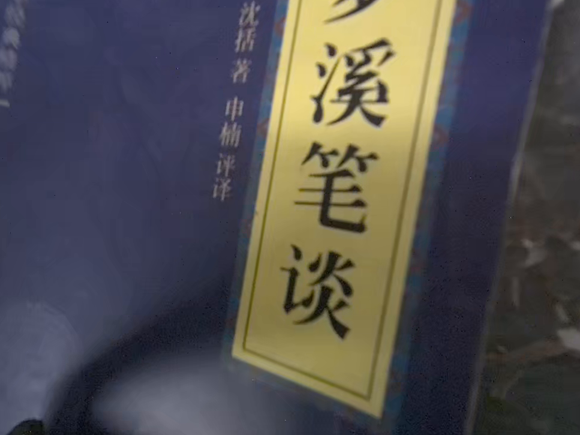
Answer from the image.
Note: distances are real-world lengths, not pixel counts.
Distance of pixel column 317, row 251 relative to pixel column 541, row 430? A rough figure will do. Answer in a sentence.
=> Between pixel column 541, row 430 and pixel column 317, row 251, the distance is 2 in.
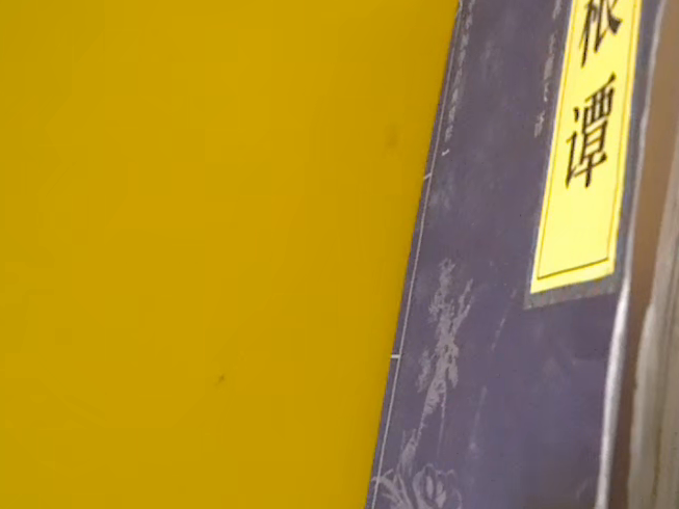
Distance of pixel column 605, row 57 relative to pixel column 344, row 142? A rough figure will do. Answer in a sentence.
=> Between pixel column 344, row 142 and pixel column 605, row 57, the distance is 4 in.
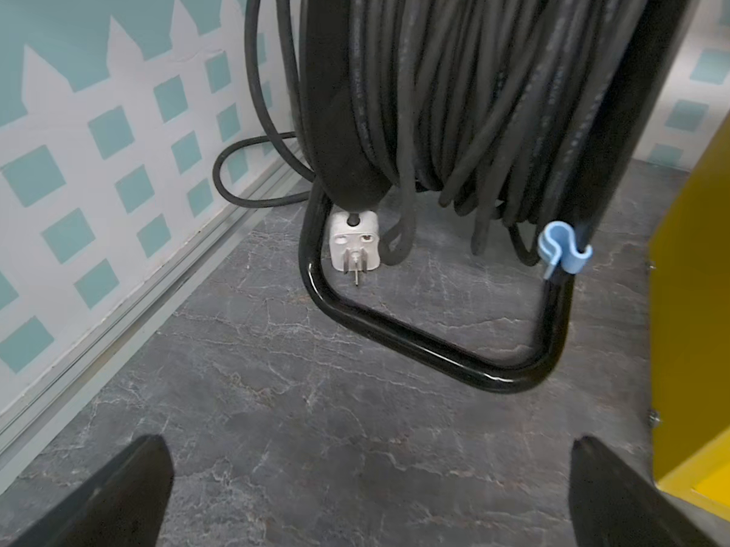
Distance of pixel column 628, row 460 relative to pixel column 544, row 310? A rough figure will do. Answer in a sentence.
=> Between pixel column 544, row 310 and pixel column 628, row 460, the distance is 4 in.
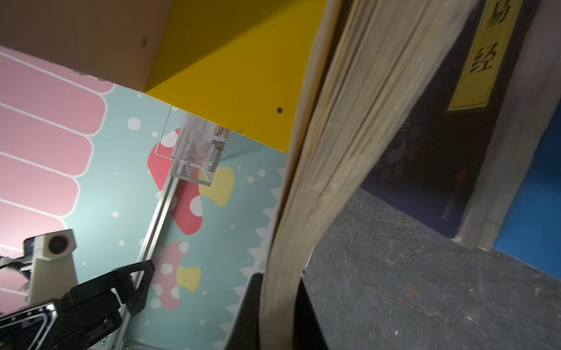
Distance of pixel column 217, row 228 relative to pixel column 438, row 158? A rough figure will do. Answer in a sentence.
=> Between pixel column 438, row 158 and pixel column 217, row 228, the distance is 24 in.
